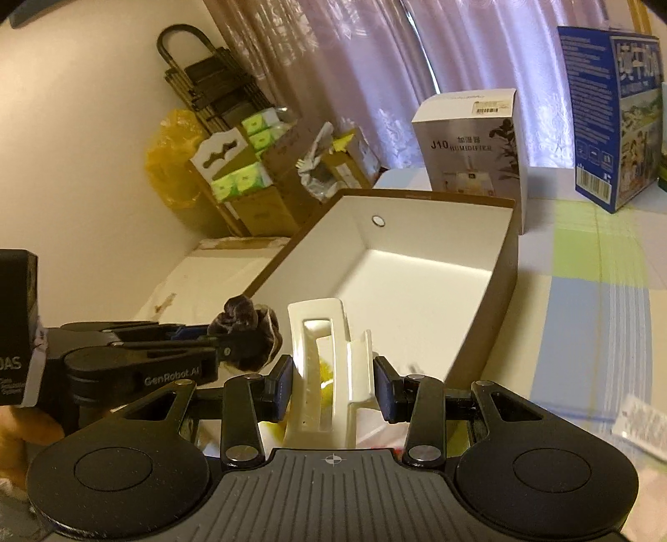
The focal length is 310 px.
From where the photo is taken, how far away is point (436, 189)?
413 mm

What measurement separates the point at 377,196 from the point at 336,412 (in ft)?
1.079

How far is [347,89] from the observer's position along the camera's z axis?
134.8 centimetres

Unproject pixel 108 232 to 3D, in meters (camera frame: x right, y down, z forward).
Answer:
(-1.069, -0.265, 1.193)

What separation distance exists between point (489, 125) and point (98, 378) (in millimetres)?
410

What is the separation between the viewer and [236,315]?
0.220m

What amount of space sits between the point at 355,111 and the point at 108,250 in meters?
1.421

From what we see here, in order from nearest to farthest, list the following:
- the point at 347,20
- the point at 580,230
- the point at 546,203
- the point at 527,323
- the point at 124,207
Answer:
the point at 527,323 → the point at 580,230 → the point at 546,203 → the point at 347,20 → the point at 124,207

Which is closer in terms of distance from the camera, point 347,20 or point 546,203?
point 546,203

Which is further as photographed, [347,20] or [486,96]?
[347,20]

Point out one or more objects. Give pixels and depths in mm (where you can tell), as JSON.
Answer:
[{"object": "tall blue carton", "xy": [604, 116]}, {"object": "humidifier carton", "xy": [471, 146], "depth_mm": 329}]

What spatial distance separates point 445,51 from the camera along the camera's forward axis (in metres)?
0.971

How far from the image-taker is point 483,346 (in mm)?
251

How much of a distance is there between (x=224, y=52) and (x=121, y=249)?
129.3 centimetres

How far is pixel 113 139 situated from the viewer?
1.095m

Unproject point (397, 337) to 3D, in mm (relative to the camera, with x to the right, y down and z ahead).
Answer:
(77, 58, 364)

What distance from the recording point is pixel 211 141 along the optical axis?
1253mm

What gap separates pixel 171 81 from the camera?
47.54 inches
